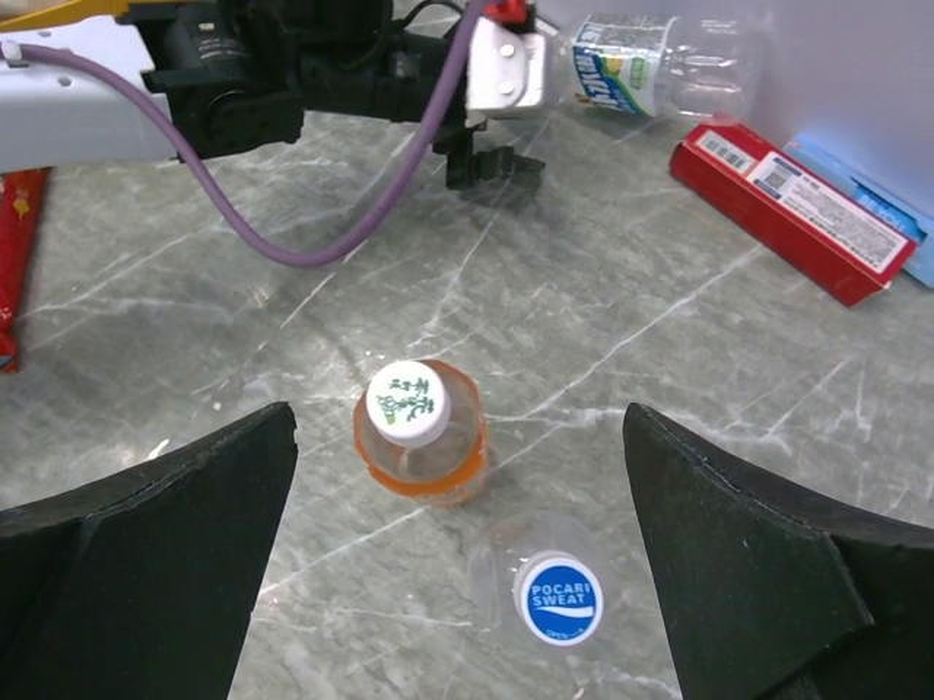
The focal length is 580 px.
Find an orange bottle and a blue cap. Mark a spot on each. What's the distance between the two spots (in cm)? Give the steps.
Orange bottle: at (438, 467), depth ≈ 23.7 cm
Blue cap: at (559, 598), depth ≈ 20.0 cm
Gap across the image ≈ 5.9 cm
Depth gap = 23.7 − 20.0 = 3.7 cm
Distance = √(gap across the image² + depth gap²) = √(5.9² + 3.7²) = 7.0 cm
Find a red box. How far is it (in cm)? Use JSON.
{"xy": [788, 204], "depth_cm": 43.8}
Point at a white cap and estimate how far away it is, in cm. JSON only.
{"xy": [409, 400], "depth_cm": 21.0}
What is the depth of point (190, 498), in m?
0.096
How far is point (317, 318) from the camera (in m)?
0.458
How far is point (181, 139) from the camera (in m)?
0.306
